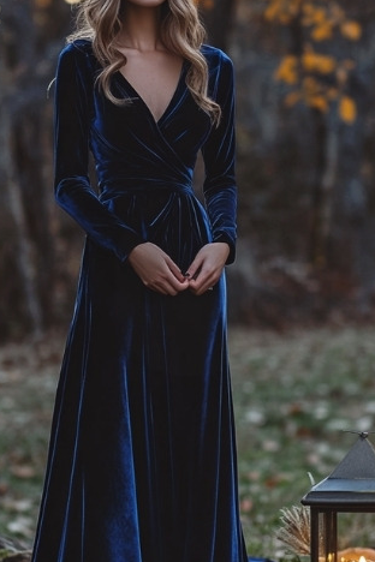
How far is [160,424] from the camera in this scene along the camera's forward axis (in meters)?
3.42

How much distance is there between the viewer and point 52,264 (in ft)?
48.0

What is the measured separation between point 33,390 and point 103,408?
6.35 m

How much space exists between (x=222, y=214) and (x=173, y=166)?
0.22 meters

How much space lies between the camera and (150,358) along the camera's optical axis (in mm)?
3402

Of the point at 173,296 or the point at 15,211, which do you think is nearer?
the point at 173,296

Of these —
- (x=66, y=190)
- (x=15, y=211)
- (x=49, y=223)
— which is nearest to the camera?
(x=66, y=190)

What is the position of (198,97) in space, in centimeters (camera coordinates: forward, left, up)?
(349, -4, 57)

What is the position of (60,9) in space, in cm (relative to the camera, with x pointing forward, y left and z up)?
(1635, 186, 400)

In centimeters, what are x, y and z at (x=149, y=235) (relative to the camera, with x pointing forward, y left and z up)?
(341, 12, 14)

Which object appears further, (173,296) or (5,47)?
(5,47)

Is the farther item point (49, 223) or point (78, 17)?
point (49, 223)

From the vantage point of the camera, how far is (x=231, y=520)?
136 inches

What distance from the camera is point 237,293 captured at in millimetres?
15037

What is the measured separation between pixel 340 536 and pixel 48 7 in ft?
41.9

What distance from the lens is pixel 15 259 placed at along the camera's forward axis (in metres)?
13.6

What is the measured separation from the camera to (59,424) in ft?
11.3

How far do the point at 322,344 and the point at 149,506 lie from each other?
30.9 feet

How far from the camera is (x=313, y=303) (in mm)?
16426

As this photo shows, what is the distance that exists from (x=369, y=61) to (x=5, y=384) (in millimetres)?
9775

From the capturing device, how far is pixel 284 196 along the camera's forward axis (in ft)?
68.6

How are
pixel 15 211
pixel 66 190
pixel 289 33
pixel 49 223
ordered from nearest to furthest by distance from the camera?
pixel 66 190 < pixel 15 211 < pixel 49 223 < pixel 289 33

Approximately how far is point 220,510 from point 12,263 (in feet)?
34.7
